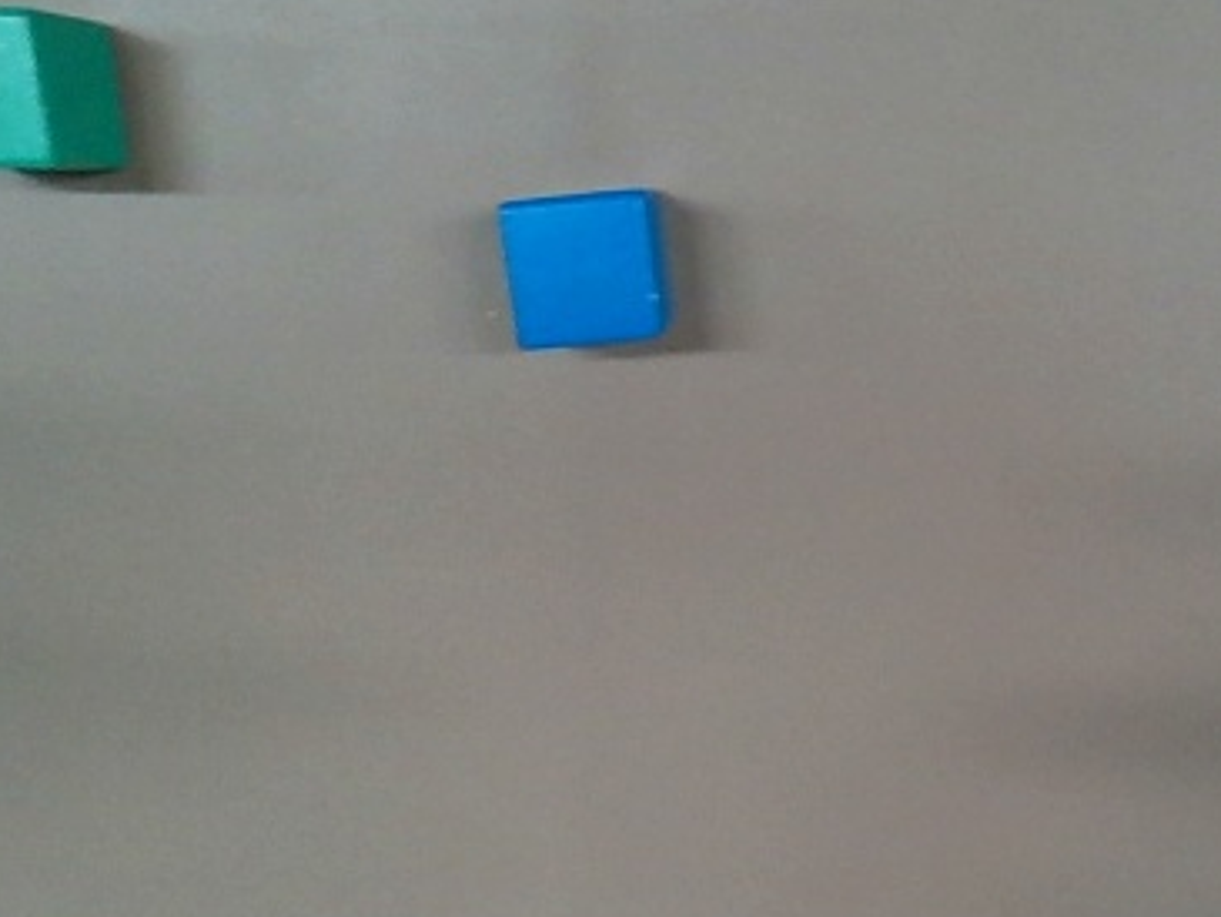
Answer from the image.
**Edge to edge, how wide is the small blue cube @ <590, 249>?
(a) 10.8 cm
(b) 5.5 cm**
(b)

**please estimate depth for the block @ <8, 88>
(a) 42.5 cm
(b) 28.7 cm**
(a)

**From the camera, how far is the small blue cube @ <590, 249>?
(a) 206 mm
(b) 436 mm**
(b)

